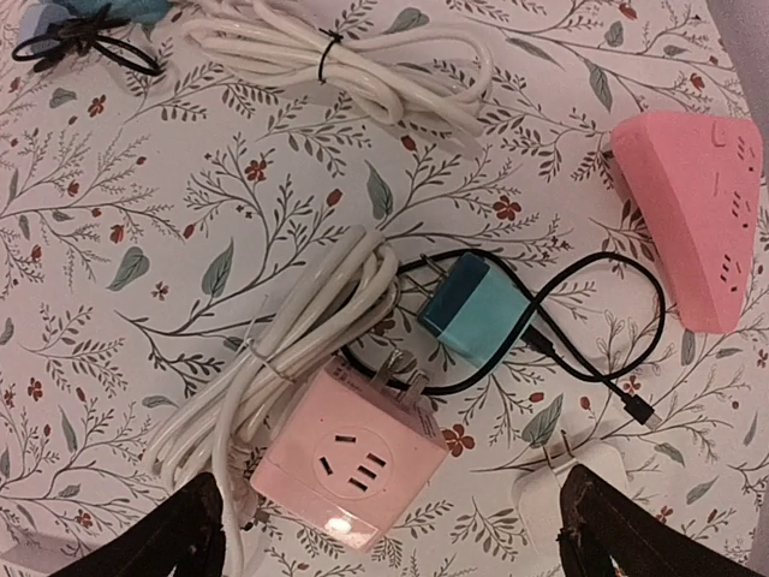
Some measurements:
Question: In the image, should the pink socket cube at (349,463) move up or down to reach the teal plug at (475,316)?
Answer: Up

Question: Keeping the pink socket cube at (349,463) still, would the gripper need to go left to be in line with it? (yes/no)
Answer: Yes

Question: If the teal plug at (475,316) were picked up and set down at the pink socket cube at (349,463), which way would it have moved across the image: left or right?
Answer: Left

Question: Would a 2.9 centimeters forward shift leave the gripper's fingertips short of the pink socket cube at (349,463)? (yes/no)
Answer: Yes

